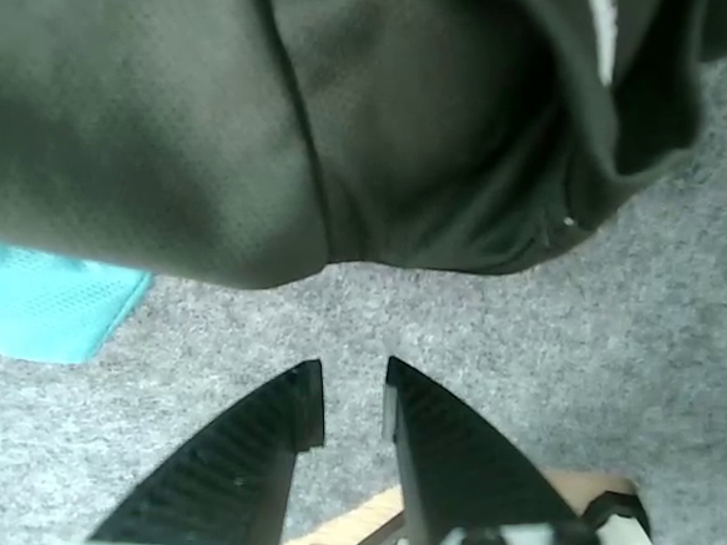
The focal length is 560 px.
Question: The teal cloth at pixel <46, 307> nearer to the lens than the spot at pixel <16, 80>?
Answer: No.

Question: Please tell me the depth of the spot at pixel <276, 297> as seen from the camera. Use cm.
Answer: About 16.2 cm.

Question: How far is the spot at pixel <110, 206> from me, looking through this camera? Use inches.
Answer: About 3.1 in.

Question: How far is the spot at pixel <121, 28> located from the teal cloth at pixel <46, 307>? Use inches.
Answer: About 3.5 in.

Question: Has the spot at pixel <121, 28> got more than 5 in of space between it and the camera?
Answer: No.

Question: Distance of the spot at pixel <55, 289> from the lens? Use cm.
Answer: About 13.2 cm.

